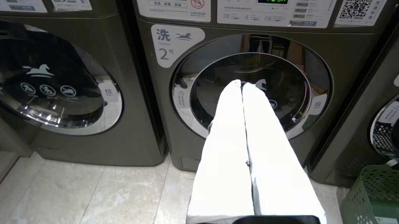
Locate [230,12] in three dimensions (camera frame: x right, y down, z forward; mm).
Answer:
(77, -248, 617)

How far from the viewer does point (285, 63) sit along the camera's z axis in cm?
73.5

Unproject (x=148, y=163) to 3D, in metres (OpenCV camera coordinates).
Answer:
(-0.261, 0.262, 1.320)

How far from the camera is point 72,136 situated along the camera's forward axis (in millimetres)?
1173

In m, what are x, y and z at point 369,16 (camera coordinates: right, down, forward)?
(0.419, -0.237, 0.589)

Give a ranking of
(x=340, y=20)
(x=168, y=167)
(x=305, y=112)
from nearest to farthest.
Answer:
(x=340, y=20) < (x=305, y=112) < (x=168, y=167)

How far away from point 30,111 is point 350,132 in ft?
4.17

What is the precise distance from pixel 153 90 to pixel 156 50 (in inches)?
11.46

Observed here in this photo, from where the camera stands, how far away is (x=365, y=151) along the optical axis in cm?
96.6

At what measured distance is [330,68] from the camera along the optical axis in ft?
2.36

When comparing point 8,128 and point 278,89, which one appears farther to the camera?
point 8,128

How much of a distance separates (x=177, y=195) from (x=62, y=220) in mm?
529

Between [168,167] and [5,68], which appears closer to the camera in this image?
[5,68]

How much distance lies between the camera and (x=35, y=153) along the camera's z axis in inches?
57.28

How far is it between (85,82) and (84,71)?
0.193 ft

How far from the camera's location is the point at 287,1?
57.7 centimetres

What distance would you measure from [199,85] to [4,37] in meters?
0.60

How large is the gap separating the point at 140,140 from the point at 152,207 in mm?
335

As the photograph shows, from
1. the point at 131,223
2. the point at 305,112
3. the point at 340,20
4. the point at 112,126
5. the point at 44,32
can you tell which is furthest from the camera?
the point at 131,223

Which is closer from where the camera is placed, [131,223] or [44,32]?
[44,32]

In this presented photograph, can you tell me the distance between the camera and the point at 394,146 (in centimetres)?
89.8

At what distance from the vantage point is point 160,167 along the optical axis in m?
1.36

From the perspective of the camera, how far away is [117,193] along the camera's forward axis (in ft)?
4.21
